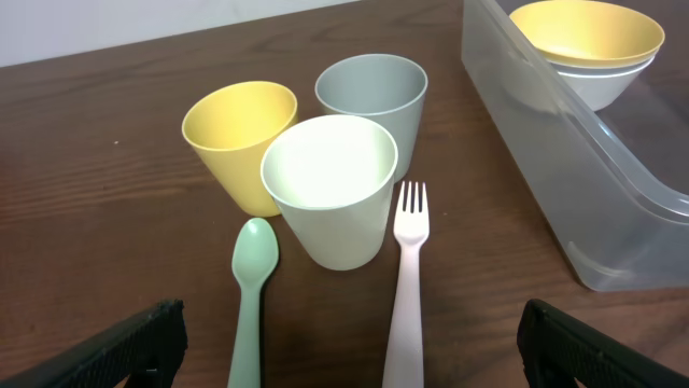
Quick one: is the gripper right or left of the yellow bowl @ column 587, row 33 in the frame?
left

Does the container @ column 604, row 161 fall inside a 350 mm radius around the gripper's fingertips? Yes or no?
Yes.

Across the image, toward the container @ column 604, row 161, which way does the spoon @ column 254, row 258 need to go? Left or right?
right

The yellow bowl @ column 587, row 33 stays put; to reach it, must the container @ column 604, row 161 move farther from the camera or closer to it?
farther

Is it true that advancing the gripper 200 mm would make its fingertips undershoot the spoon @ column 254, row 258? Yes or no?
No.

